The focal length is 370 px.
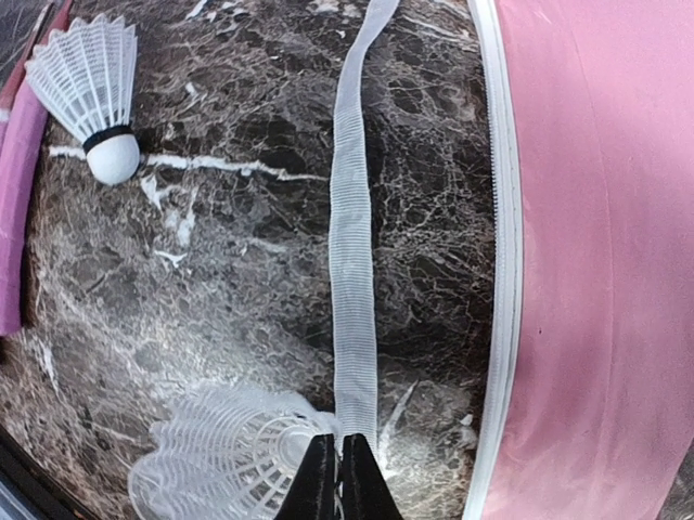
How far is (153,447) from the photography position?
0.16 m

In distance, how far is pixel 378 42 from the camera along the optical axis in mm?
160

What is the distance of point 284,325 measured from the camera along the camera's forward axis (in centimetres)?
15.8

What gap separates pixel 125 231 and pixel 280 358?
3.95 inches

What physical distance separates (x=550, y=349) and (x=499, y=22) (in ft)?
0.48

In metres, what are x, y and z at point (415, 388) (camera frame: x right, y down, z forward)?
(0.034, 0.055, 0.152)

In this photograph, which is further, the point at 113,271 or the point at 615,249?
the point at 113,271

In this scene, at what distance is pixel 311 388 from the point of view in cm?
15.6

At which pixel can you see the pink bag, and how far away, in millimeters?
(607,249), 138 millimeters

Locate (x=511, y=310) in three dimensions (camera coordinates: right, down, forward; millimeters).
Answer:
(68, 19, 133)

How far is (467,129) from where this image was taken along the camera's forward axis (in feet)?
0.51

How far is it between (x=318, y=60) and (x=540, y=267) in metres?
0.14

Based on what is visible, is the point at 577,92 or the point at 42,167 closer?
the point at 577,92

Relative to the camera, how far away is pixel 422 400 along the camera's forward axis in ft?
0.50

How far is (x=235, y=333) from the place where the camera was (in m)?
0.16

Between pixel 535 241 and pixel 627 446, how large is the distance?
12.4 cm

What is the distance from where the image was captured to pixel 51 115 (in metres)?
0.17

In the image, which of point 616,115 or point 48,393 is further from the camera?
point 48,393
